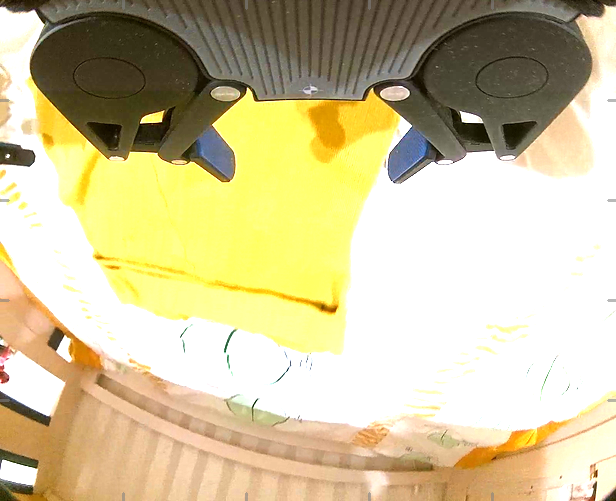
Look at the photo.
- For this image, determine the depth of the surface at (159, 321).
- Approx. 19.3 inches.
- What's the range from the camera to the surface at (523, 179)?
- Approx. 6.3 inches.
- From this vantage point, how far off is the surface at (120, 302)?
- Approx. 17.5 inches.
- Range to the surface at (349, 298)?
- Approx. 12.7 inches.
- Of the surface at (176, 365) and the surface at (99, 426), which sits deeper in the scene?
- The surface at (99, 426).
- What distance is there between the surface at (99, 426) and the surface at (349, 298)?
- Approx. 55.8 inches.
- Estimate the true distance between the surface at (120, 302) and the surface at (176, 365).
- Approx. 11.3 inches.
